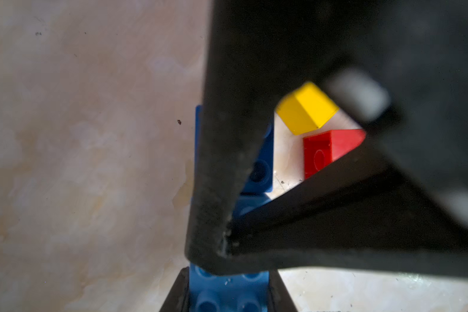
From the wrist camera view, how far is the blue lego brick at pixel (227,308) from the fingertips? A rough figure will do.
0.02 m

